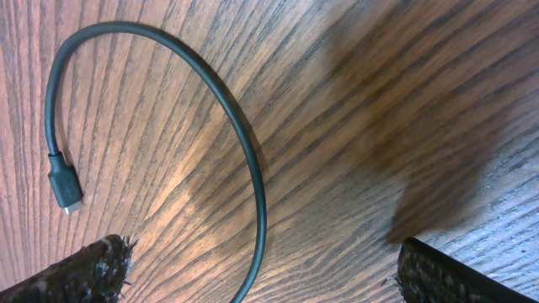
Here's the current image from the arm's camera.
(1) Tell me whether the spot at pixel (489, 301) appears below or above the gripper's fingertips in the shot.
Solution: Below.
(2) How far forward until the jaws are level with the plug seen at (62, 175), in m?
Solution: 0.06m.
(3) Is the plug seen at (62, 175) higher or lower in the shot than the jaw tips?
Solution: Higher.
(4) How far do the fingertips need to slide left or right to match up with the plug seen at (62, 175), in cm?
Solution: Left 12cm.
